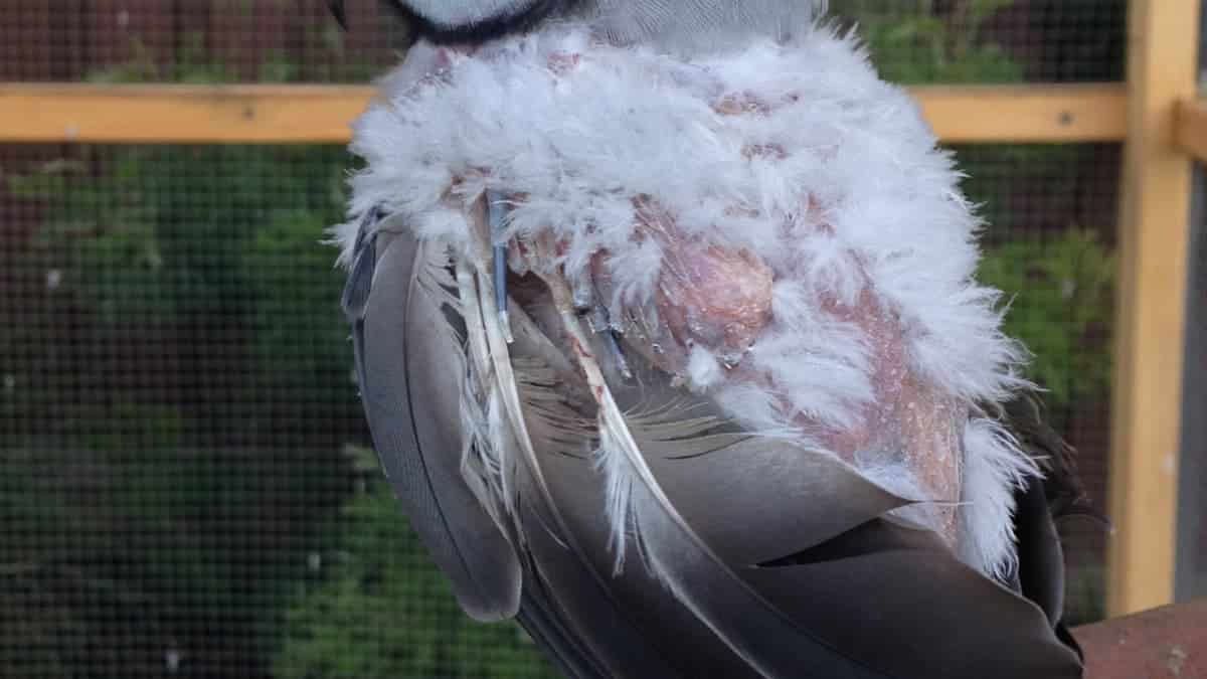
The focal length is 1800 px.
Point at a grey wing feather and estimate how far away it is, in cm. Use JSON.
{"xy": [426, 431], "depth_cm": 29.6}
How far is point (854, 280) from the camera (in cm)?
30.0
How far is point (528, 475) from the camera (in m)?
0.286
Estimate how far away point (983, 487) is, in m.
0.320
